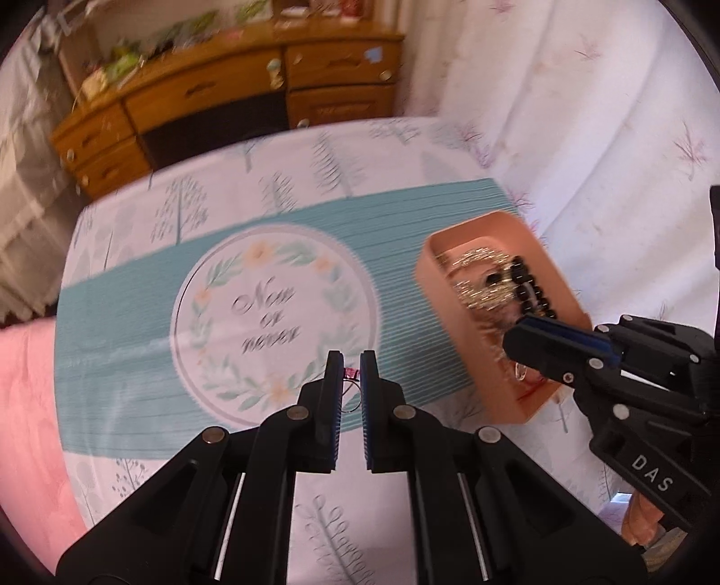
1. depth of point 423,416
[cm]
About 7.4 cm.
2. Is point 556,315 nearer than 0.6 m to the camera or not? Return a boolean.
true
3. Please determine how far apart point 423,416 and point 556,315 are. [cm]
Just about 25.6 cm.
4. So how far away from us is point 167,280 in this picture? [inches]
Depth: 9.9 in.
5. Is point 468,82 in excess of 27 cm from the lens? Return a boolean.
true
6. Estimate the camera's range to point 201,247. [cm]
Looks like 27.0 cm.
